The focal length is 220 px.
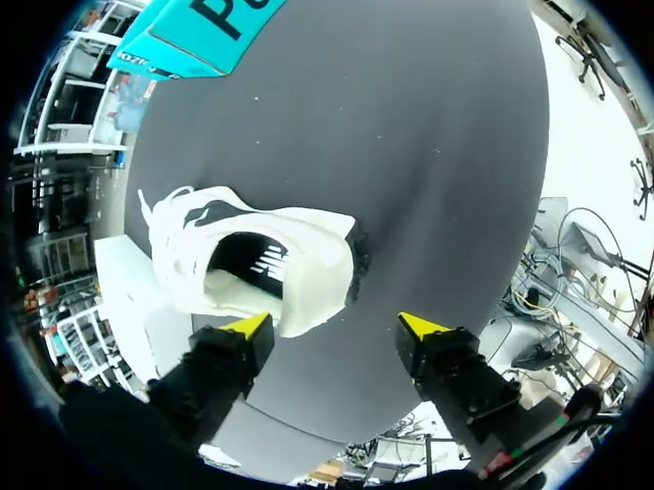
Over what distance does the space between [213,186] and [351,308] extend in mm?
227

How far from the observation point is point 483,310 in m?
0.190

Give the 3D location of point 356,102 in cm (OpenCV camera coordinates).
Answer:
(2.5, -14.0, 18.7)

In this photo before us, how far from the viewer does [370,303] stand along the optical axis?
0.219 meters

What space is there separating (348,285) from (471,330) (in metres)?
0.178

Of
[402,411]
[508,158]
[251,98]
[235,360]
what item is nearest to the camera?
[235,360]

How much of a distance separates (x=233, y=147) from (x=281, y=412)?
43.8 centimetres

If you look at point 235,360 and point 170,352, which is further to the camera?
point 170,352

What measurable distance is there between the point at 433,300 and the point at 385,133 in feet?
0.580

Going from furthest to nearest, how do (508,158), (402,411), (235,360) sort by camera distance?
(402,411) → (508,158) → (235,360)

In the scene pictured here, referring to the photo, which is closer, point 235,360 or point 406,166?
point 235,360

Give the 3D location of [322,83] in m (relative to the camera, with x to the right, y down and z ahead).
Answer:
(-0.010, -0.171, 0.190)

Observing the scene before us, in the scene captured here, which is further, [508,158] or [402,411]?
[402,411]

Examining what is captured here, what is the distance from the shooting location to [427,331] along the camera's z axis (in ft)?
0.264

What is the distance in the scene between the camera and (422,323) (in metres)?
0.089

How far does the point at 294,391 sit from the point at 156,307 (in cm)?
24.4

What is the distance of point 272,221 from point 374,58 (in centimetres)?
20.8

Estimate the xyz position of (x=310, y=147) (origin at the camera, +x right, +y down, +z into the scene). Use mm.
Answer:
(-22, -95, 206)

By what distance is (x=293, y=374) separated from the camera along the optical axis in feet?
0.862

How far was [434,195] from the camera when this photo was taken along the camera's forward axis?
18.6 cm

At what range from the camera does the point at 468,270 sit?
189 mm

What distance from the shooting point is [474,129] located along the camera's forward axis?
16.2 centimetres

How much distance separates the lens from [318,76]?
7.44 inches
